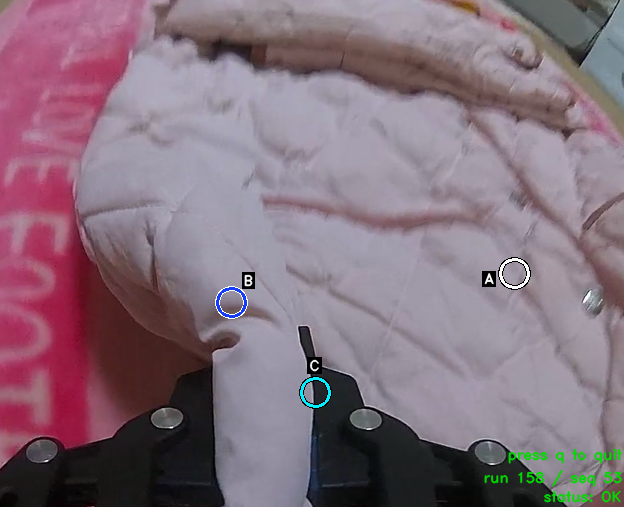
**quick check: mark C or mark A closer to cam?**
mark C

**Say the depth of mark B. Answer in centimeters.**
9.5

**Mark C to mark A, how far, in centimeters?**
17.5

